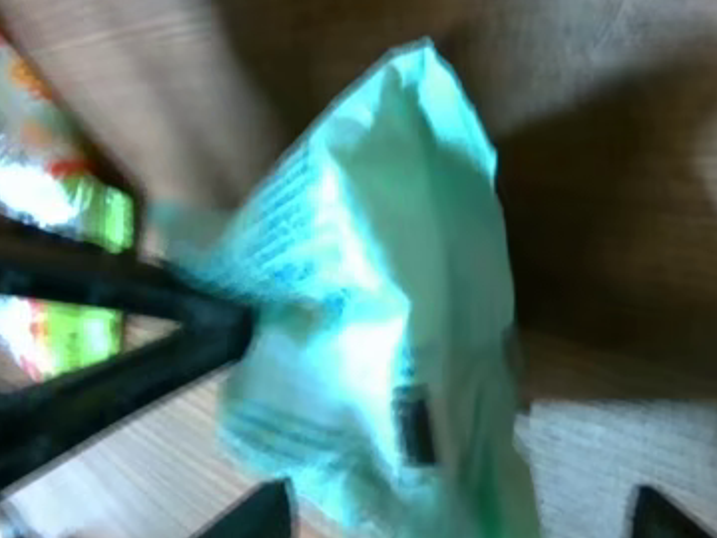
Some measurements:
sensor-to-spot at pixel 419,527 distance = 10cm
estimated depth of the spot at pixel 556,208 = 10cm
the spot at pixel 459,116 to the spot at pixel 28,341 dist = 23cm
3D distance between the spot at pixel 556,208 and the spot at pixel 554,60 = 2cm
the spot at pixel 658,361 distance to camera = 10cm
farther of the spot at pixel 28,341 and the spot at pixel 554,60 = The spot at pixel 28,341
